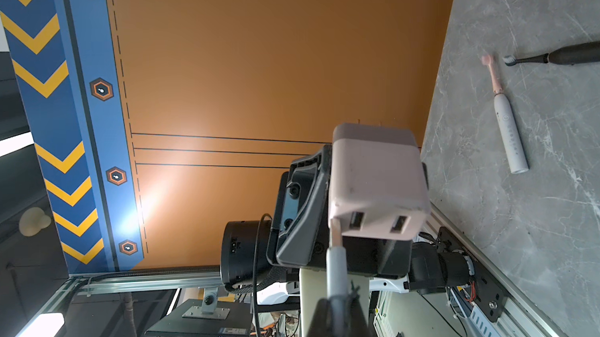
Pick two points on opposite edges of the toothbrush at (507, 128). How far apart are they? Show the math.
Physical size ≈ 21.9 cm
Endpoints: (486, 55), (520, 172)
Size in pixels = sqrt((520 - 486)^2 + (172 - 55)^2) = 122 px
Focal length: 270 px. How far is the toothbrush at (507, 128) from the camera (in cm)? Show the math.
Depth = focal length * physical size / size in pixels = 270 * 21.9 / 122 = 48.5 cm
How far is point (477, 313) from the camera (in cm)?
53.2
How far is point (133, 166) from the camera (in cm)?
66.2
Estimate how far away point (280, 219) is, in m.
0.189
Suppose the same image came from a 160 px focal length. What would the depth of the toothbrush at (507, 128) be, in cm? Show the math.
Depth = focal length * physical size / size in pixels = 160 * 21.9 / 122 = 28.7 cm
